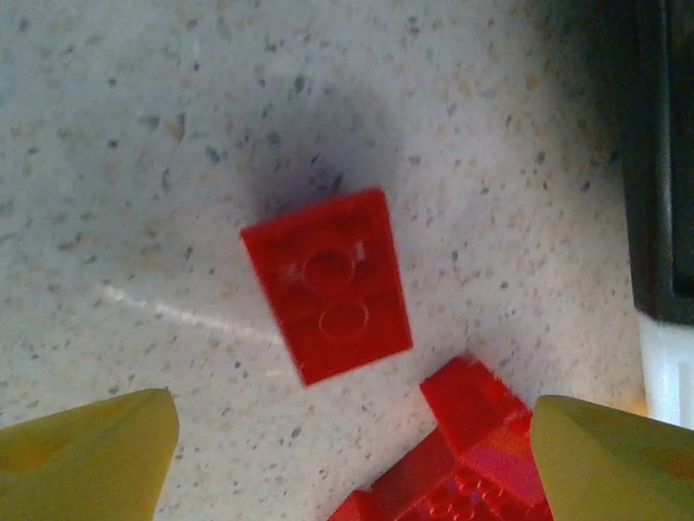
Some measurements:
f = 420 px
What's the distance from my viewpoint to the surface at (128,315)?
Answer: Its depth is about 114 mm.
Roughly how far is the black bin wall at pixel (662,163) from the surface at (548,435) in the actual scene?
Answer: Roughly 63 mm.
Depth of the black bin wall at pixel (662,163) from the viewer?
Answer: Approximately 90 mm.
